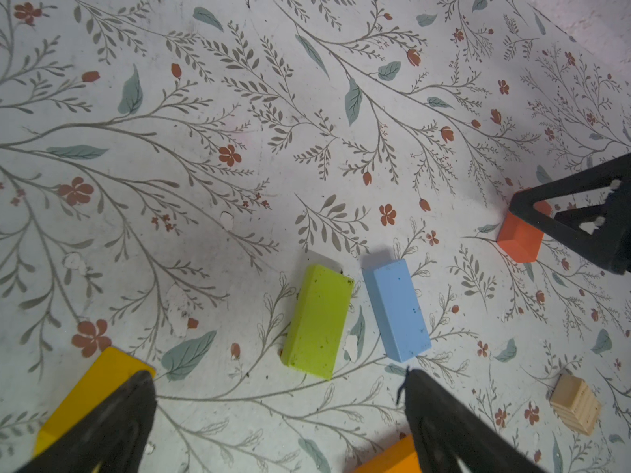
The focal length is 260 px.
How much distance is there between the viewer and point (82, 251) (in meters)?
0.13

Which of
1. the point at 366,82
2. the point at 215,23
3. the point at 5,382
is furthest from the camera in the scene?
the point at 366,82

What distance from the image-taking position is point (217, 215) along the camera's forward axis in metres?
0.17

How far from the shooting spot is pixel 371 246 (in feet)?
0.69

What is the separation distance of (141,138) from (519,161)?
1.134 ft

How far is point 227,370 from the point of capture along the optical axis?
6.06 inches

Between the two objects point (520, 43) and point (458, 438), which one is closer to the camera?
point (458, 438)

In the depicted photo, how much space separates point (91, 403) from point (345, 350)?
14.4 cm

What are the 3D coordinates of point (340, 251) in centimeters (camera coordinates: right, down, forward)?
(1.6, 1.0, 19.8)

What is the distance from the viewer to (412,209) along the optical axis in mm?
232

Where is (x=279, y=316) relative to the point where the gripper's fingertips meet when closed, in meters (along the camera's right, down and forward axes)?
(-0.012, -0.001, 0.078)

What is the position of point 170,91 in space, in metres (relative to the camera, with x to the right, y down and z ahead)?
(-0.096, -0.090, 0.165)

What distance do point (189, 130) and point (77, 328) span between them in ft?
0.41

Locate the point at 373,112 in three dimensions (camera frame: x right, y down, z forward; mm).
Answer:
(47, -98, 232)

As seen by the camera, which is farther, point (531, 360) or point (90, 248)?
point (531, 360)

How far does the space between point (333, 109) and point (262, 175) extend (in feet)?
0.27

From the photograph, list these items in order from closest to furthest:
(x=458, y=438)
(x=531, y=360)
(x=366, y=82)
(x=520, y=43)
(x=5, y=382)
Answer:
(x=458, y=438) < (x=5, y=382) < (x=366, y=82) < (x=531, y=360) < (x=520, y=43)

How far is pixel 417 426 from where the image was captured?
0.09m

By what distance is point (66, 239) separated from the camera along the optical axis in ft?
0.42

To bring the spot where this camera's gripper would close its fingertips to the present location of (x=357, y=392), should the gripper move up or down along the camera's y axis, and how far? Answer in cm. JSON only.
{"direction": "down", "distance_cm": 4.9}

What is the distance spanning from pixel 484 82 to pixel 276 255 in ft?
0.93

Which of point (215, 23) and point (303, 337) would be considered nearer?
point (303, 337)

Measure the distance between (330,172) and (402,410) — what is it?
0.17 meters

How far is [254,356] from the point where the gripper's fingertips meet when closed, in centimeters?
7.5

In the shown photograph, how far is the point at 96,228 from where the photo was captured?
0.446 ft

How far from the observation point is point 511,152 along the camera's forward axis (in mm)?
296

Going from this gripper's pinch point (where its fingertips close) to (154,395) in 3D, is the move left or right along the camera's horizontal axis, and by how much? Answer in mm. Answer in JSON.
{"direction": "left", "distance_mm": 44}
